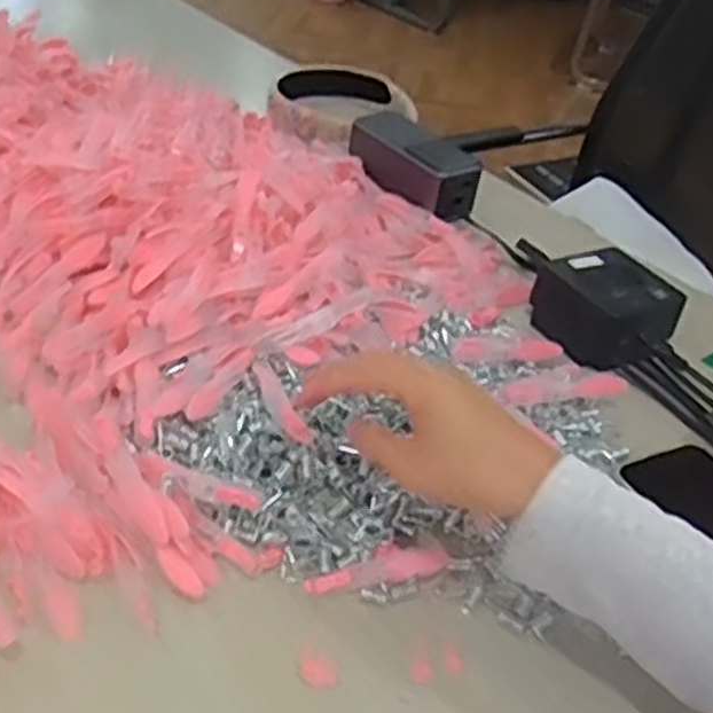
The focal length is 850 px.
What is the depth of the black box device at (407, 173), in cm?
75.3
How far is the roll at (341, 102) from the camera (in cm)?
87.8
